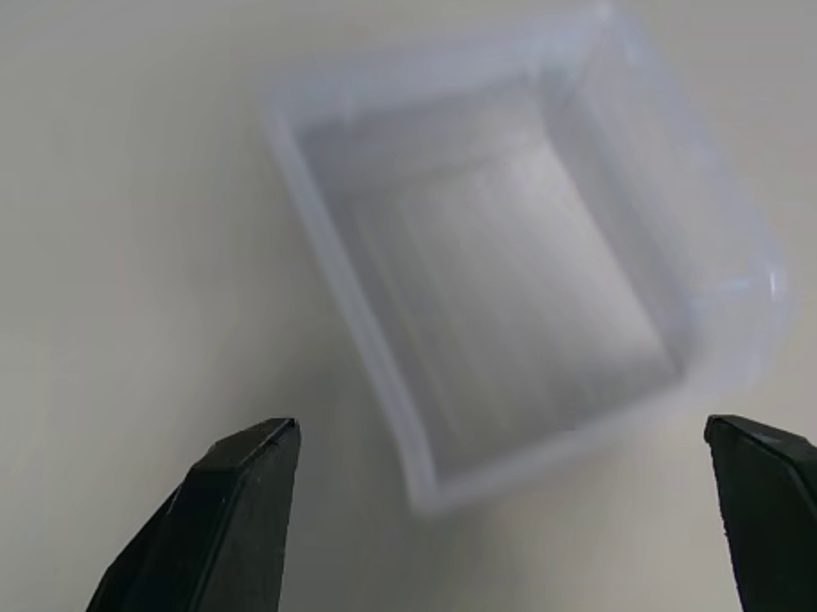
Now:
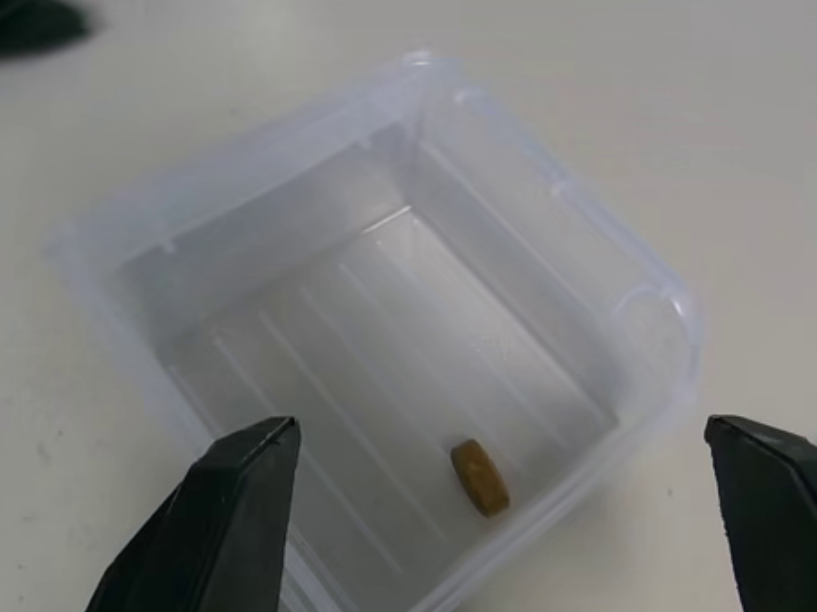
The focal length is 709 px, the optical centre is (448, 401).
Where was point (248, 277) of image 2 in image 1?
[398, 169]
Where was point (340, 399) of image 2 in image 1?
[453, 295]
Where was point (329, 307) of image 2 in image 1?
[461, 214]
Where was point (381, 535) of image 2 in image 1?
[460, 418]
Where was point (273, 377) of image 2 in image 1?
[400, 262]
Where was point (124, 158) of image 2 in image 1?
[308, 34]
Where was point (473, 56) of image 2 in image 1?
[642, 12]
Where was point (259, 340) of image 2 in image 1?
[395, 227]
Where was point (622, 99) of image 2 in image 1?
[770, 88]
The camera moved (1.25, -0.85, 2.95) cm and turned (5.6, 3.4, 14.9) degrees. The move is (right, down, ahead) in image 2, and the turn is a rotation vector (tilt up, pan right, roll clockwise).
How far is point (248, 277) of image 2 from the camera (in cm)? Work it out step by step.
In image 1: (398, 169)
Lens distortion: small
With the camera's turn undone = (398, 169) rotated by (-5.6, -3.4, -14.9) degrees = (309, 267)
Shift in x = 309 - 248 = 61 px
Pixels from centre = 309 - 448 = -139 px
Depth = (focal length * move right - pixels from centre * move ahead) / shift = (709 * 1.25 - (-139) * 2.95) / 61 = (886.25 - (-410.05)) / 61 = 1296.3 / 61 = 21.3 cm
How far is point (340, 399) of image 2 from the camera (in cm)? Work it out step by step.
In image 1: (453, 295)
Lens distortion: small
With the camera's turn undone = (453, 295) rotated by (-5.6, -3.4, -14.9) degrees = (393, 372)
Shift in x = 393 - 340 = 53 px
Pixels from centre = 393 - 448 = -55 px
Depth = (focal length * move right - pixels from centre * move ahead) / shift = (709 * 1.25 - (-55) * 2.95) / 53 = (886.25 - (-162.25)) / 53 = 1048.5 / 53 = 19.8 cm
